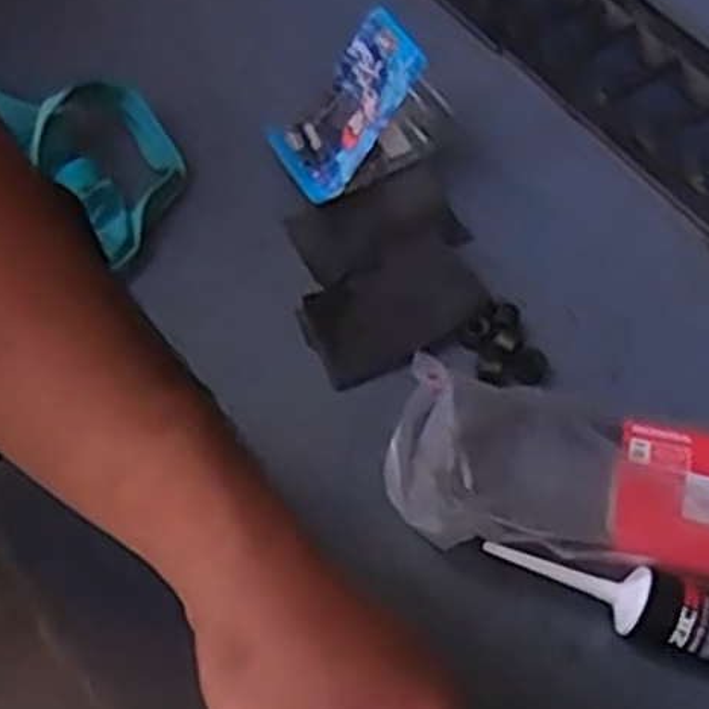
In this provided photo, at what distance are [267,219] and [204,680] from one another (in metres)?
0.475

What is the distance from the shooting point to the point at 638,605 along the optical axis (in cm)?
58.4

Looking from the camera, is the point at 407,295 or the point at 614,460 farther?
the point at 407,295

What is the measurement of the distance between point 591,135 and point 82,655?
51.8cm

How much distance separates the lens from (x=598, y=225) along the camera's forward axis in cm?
76.9

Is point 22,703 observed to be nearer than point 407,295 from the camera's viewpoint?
Yes

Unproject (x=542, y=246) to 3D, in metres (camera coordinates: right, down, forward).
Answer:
(0.129, -0.073, 0.758)

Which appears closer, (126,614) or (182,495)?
(182,495)

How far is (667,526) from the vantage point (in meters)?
0.613

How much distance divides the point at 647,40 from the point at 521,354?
340 mm

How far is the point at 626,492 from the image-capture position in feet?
2.030

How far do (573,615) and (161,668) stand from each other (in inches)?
9.12

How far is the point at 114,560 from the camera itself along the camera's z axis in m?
0.594

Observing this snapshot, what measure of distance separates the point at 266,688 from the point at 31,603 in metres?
0.315

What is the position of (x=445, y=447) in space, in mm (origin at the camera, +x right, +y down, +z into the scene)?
(52, 53, 612)

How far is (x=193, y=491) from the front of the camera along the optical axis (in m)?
0.331

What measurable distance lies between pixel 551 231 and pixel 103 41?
1.285ft

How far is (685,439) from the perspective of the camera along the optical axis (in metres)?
0.642

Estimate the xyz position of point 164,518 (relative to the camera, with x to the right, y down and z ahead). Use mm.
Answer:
(-60, 52, 329)

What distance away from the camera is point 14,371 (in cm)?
32.5

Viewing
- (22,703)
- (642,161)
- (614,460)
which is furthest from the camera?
(642,161)

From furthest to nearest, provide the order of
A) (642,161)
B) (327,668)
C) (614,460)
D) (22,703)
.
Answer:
(642,161), (614,460), (22,703), (327,668)

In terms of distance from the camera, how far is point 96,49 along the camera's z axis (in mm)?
866
